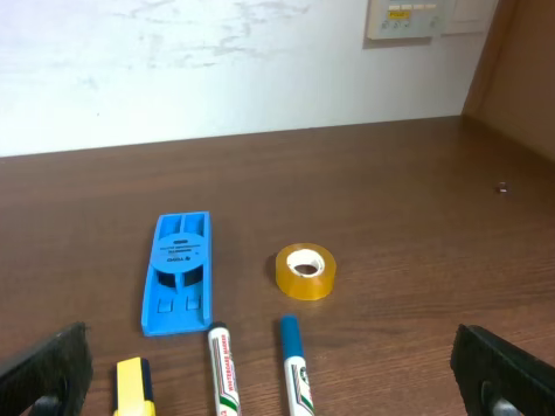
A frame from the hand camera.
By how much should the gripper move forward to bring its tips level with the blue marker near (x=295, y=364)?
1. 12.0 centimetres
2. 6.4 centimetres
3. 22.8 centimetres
1. 12.0 centimetres

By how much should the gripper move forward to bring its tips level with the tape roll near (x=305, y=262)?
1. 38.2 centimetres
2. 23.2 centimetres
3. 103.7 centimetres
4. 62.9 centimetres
2. 23.2 centimetres

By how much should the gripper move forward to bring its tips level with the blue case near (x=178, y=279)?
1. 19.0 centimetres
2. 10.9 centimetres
1. 19.0 centimetres

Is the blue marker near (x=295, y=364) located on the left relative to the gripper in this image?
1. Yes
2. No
2. No

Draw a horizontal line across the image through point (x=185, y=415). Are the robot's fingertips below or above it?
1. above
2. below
1. above

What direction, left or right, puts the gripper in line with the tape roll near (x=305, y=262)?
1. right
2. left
1. right

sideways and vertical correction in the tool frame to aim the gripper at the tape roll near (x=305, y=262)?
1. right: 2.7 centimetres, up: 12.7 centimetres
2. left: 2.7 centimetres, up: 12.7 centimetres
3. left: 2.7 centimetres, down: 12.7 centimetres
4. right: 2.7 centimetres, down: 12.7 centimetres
4. right: 2.7 centimetres, down: 12.7 centimetres

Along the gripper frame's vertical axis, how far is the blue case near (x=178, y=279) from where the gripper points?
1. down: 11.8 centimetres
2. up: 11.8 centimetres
1. down: 11.8 centimetres

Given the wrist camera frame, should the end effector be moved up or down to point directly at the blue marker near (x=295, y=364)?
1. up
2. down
2. down

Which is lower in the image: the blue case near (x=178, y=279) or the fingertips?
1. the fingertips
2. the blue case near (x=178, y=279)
1. the fingertips

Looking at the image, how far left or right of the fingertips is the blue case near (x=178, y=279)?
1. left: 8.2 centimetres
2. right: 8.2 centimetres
1. left: 8.2 centimetres

